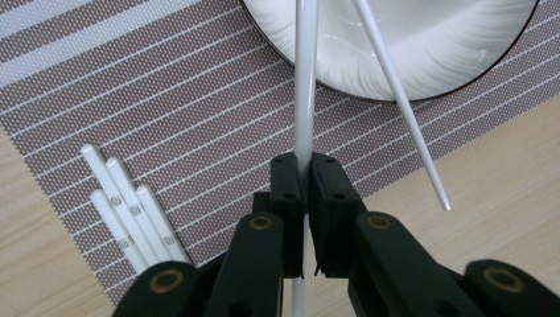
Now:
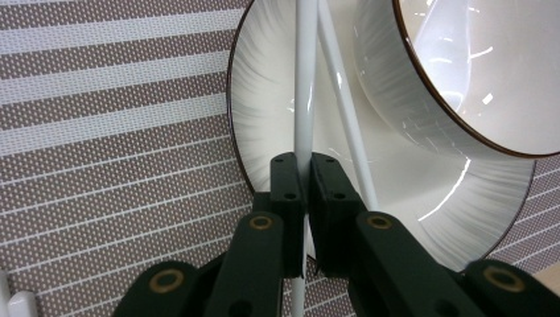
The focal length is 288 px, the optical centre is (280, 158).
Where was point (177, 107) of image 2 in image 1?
out of view
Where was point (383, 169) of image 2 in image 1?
[386, 11]
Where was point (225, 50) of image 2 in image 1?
out of view
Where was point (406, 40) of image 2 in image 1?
out of view
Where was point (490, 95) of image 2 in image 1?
out of view
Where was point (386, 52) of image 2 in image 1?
out of view
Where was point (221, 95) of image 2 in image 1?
out of view
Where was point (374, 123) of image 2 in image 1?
out of view
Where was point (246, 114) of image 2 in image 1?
out of view
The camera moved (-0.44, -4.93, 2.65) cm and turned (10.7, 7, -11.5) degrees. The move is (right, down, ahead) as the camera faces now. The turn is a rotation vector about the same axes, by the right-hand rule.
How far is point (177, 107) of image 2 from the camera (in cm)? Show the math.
Same point in image 1: out of view, so can't triangulate
Depth ≈ 14.7 cm
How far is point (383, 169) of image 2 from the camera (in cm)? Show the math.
Same point in image 1: (386, 11)
Lens distortion: small
Without the rotation = (386, 11) rotated by (-10.7, -7, 11.5) degrees = (361, 95)
Disparity in y = 95 - 169 = -74 px
Pixels from centre = 95 - 158 = -63 px
Depth = (focal length × move down - pixels from centre × move ahead) / disparity = (288 × (-4.93) - (-63) × 2.65) / (-74) = (-1419.84 - (-166.95)) / (-74) = -1252.89 / (-74) = 16.9 cm
